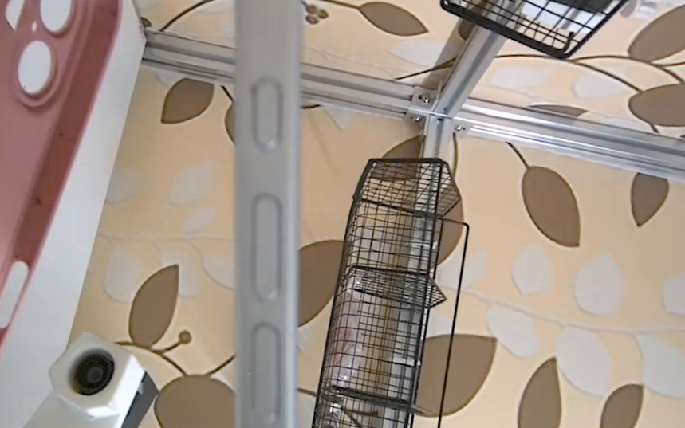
<question>In the actual world, point 498,69 is how far from point 285,210 (inches)? No need to be exact.</question>
<answer>27 inches</answer>
<question>In the actual world, the white phone at 269,182 is how far from point 494,389 (inches)? No need to be exact.</question>
<answer>27 inches</answer>
<question>In the actual world, point 557,415 is how far from point 618,39 (inches)? No need to be exact.</question>
<answer>16 inches</answer>
